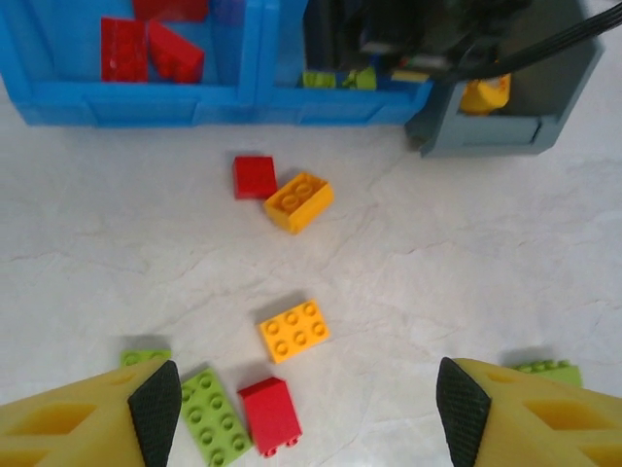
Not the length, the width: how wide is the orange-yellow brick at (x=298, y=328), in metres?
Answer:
0.031 metres.
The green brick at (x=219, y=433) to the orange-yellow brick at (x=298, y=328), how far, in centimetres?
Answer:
9.0 centimetres.
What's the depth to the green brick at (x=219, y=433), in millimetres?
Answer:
261 millimetres.
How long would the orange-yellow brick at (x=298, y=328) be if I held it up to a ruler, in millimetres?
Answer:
48 millimetres.
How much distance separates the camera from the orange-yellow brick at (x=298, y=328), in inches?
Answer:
11.3 inches.
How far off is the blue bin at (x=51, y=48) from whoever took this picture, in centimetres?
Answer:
29.0 centimetres.
